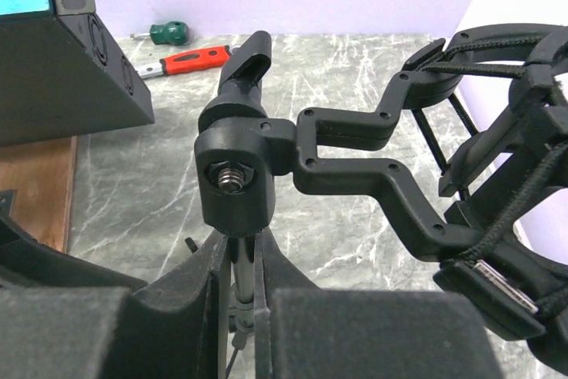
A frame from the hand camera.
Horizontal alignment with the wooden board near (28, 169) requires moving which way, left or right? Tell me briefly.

My answer: left.

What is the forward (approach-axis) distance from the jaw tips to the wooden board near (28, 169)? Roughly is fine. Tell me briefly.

Something like 202 mm.

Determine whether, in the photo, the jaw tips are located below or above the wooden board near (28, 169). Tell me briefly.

In the photo, the jaw tips are below the wooden board near (28, 169).

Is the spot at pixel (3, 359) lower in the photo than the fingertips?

Yes.

